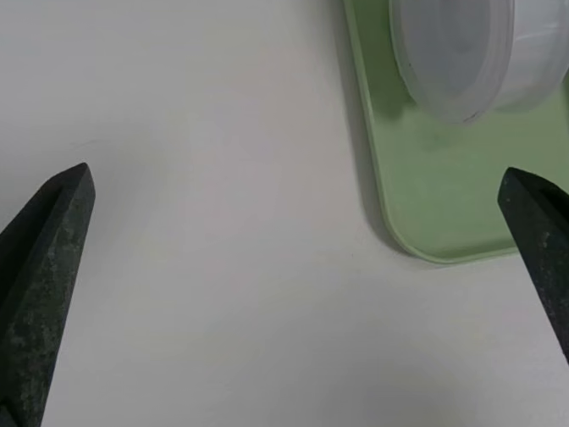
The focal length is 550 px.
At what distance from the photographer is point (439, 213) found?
31.1 centimetres

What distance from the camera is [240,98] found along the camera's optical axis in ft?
0.982

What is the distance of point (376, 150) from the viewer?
30.0 cm

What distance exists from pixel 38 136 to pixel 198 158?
85mm

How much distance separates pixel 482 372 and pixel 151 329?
18.3cm

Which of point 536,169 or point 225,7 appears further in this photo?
point 536,169

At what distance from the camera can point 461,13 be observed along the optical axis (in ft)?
0.816

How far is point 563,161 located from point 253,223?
18.6 centimetres

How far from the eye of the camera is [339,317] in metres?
0.298

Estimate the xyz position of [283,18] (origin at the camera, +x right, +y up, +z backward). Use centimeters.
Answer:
(-0.1, 11.1, -30.7)

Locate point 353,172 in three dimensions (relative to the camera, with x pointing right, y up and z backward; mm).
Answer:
(38, 23, -307)

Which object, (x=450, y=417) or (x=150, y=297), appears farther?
(x=450, y=417)

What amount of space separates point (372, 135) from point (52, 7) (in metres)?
0.188

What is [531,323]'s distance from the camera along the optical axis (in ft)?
1.037

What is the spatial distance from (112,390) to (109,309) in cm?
4.1

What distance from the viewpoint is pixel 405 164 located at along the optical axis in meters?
0.310

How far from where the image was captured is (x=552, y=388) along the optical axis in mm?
315

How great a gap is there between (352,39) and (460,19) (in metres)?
0.069

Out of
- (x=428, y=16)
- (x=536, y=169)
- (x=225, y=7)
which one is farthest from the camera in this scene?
(x=536, y=169)

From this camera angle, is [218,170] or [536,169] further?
[536,169]

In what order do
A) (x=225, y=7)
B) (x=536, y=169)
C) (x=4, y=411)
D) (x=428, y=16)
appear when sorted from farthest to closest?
1. (x=536, y=169)
2. (x=225, y=7)
3. (x=428, y=16)
4. (x=4, y=411)

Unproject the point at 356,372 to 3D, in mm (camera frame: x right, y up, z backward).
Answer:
(39, -85, -297)

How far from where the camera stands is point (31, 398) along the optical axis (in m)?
0.085
